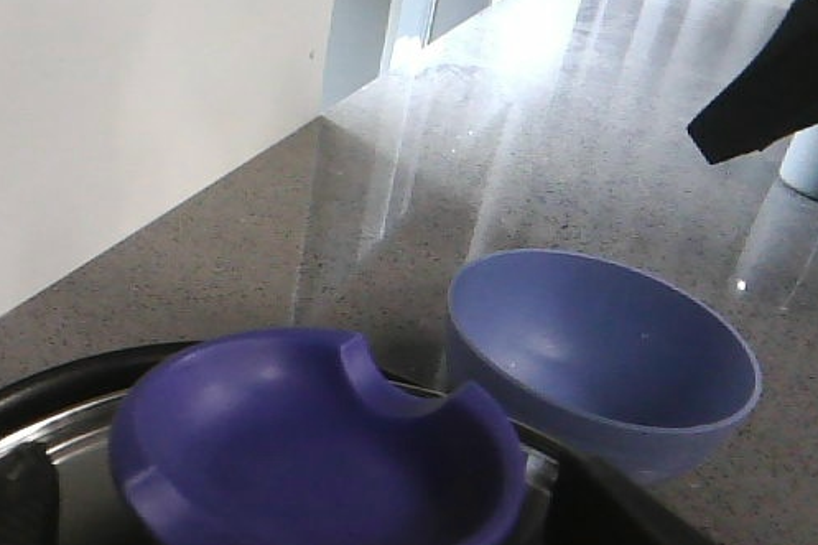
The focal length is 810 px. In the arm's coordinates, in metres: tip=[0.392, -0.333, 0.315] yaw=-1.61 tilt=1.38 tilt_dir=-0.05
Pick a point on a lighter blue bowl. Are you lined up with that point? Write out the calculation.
Lighter blue bowl: pixel (596, 354)
Where the gripper would land if lowered vertically: (304, 527)
Error right in the image ≈ 0.176 m
Error up in the image ≈ 0.277 m
Image right, in the arm's axes = (cos(yaw), sin(yaw)) = (cos(-1.61), sin(-1.61)) = (-0.039, -0.999)
Image up, in the arm's axes = (-sin(yaw), cos(yaw)) = (0.999, -0.039)
Move = error right × image right + error up × image up = 0.176 × (-0.039, -0.999) + 0.277 × (0.999, -0.039) = (0.270, -0.187) m
Goal = tip + move = (0.392, -0.333) + (0.270, -0.187) = (0.662, -0.520) m
Length of the move = √(0.270² + (-0.187)²) = 0.328 m
Lined up (within 0.02 m)? 0.328 ≥ 0.02, so no
